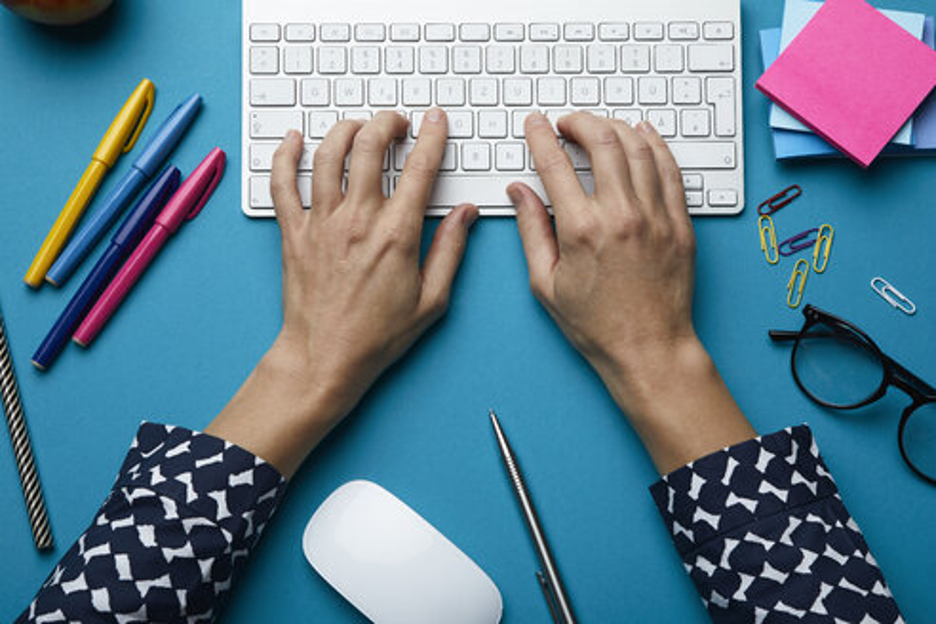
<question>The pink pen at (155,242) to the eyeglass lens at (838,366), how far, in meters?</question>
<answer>Just about 0.386 m.</answer>
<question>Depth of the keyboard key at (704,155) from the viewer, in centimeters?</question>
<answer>It's roughly 56.2 cm from the lens.</answer>
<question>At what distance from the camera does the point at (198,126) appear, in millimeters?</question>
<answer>The depth is 578 mm.</answer>
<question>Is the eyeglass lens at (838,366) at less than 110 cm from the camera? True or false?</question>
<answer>True</answer>
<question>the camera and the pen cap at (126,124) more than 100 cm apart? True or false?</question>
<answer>False</answer>
